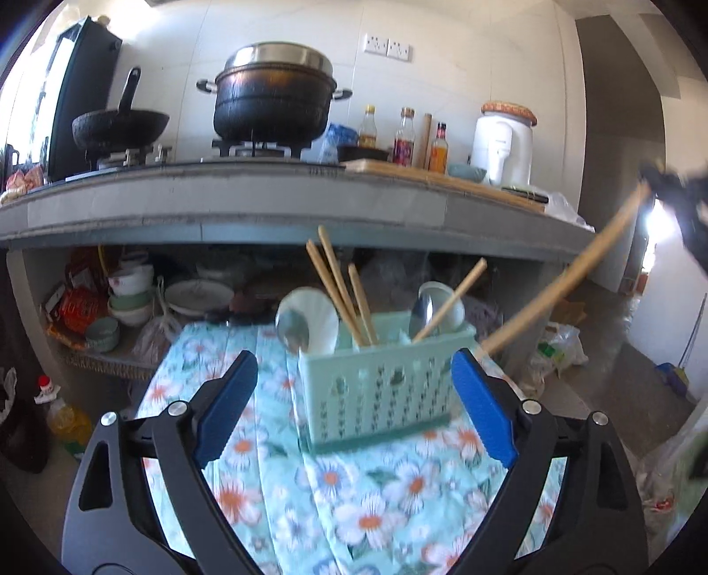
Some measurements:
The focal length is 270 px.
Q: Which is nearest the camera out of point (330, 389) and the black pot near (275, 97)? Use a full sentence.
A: Point (330, 389) and the black pot near (275, 97) differ in depth, and the closer of them is point (330, 389).
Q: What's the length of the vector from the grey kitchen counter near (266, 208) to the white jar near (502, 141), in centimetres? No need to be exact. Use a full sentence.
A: The actual distance between the grey kitchen counter near (266, 208) and the white jar near (502, 141) is close to 76 centimetres.
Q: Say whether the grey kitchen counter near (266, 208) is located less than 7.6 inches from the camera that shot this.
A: No.
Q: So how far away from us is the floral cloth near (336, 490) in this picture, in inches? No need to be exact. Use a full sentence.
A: In this image, the depth of the floral cloth near (336, 490) is roughly 8 inches.
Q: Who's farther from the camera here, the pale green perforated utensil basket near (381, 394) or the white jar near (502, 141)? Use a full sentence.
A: Seen from the camera, of the pale green perforated utensil basket near (381, 394) and the white jar near (502, 141) the further one is the white jar.
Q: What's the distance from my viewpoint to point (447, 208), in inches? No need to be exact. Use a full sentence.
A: From where the picture was taken, point (447, 208) is about 16 inches away.
